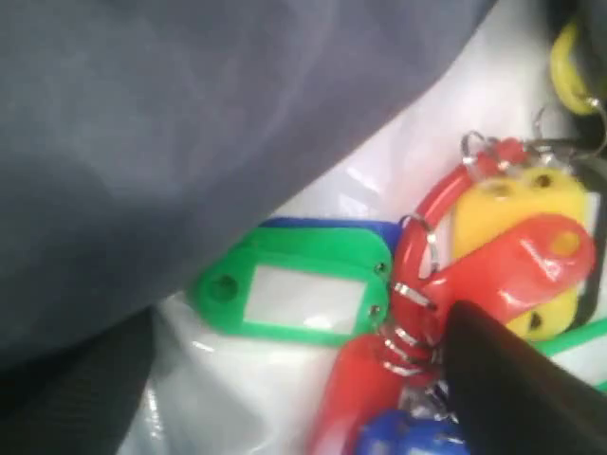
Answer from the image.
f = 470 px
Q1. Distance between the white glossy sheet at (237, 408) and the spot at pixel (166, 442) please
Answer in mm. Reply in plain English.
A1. Looks like 20 mm.

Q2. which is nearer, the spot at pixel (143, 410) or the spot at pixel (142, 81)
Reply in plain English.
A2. The spot at pixel (142, 81) is closer.

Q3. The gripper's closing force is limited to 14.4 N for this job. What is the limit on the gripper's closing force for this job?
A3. The gripper's closing force is limited to 14.4 N.

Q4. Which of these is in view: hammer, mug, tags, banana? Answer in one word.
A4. Tags

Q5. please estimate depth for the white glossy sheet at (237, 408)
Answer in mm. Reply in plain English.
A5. It's 101 mm away.

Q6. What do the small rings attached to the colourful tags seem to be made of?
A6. Shiny metal

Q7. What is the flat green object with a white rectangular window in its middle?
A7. A key tag

